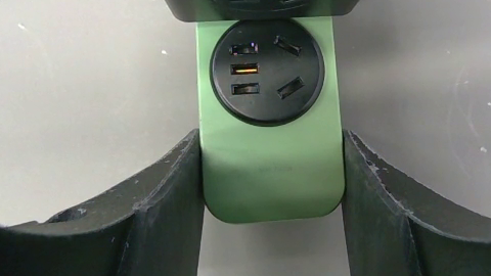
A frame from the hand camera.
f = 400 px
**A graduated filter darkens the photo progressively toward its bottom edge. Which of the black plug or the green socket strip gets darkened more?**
The green socket strip

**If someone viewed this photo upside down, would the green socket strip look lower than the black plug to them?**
No

